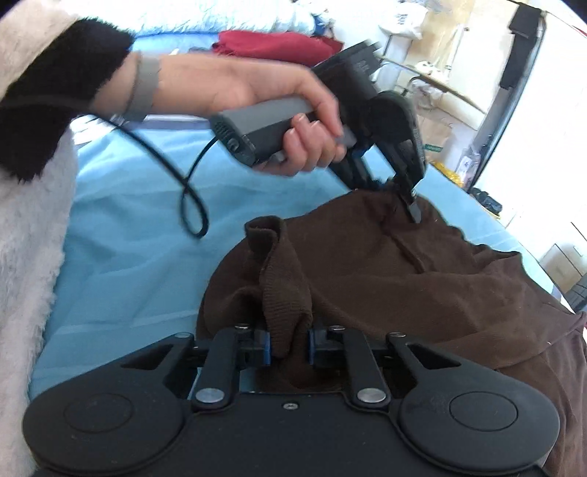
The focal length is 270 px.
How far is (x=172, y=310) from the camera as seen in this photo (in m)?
0.177

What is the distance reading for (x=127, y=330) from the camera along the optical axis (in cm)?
15.5

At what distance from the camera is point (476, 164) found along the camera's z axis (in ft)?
4.684

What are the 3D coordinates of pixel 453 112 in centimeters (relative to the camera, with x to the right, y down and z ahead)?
(115.5, -99.8, 147.9)

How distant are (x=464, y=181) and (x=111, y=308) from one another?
1961 mm

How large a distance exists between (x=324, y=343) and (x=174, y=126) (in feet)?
1.435

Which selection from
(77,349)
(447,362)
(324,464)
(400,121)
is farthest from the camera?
(400,121)

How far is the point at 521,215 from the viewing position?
125.7 cm

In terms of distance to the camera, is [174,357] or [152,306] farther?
[152,306]

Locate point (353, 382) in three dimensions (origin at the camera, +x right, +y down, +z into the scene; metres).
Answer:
(0.015, 0.031, 0.060)

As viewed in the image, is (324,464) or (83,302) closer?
(324,464)

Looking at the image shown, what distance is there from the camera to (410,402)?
51 mm

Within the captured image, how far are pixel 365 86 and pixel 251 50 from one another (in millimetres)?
337

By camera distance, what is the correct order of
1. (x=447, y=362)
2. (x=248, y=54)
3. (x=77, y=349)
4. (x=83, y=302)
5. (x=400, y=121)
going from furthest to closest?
(x=248, y=54), (x=400, y=121), (x=83, y=302), (x=77, y=349), (x=447, y=362)

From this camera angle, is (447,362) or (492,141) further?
(492,141)

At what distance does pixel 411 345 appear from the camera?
80mm

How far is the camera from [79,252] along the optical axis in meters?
0.184

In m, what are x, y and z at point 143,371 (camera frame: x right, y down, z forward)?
(-0.039, 0.032, 0.061)

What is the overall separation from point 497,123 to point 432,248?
1749 mm

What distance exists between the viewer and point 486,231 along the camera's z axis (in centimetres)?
44.6

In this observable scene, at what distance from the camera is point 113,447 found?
0.119 feet

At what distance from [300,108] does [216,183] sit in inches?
5.82
